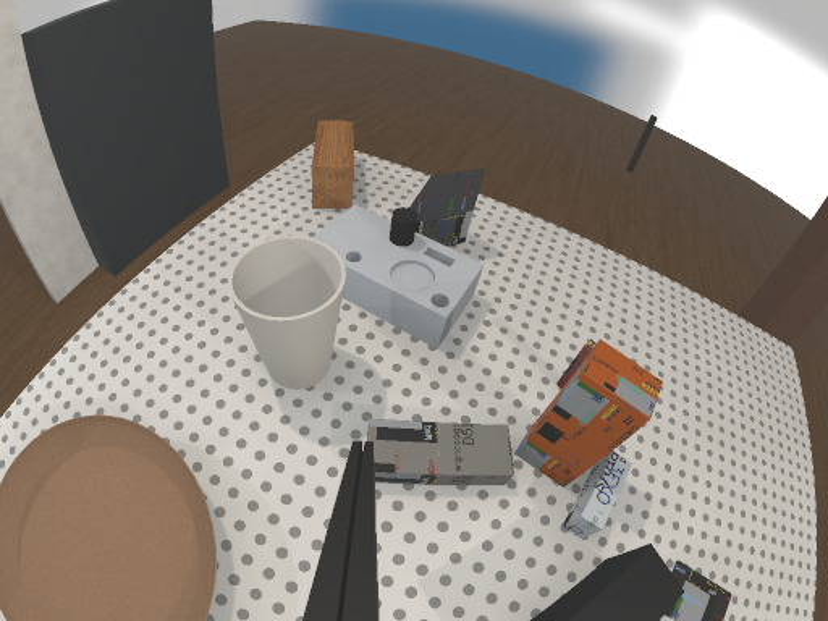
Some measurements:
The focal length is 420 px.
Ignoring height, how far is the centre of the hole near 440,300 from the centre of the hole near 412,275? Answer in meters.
Approx. 0.039 m.
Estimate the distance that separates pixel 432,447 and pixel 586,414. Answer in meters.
Approx. 0.119 m.
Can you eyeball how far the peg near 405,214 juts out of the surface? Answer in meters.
Approx. 0.031 m.
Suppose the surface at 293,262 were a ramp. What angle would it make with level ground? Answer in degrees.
Approx. 83 degrees.
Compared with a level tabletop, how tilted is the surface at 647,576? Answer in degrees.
Approx. 0 degrees.
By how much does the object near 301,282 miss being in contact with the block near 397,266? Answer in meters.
Approx. 0.053 m.
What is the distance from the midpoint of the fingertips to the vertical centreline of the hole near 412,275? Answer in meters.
Approx. 0.247 m.
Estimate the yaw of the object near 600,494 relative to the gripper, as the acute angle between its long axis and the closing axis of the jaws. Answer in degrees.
Approx. 52 degrees.
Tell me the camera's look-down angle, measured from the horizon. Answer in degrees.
Approx. 49 degrees.
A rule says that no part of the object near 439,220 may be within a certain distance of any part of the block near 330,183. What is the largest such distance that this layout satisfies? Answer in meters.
Approx. 0.066 m.
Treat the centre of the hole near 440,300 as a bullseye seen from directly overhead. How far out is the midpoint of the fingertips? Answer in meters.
Approx. 0.224 m.
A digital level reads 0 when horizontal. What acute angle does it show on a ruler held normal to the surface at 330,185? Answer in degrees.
Approx. 0 degrees.
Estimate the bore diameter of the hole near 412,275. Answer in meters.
Approx. 0.044 m.
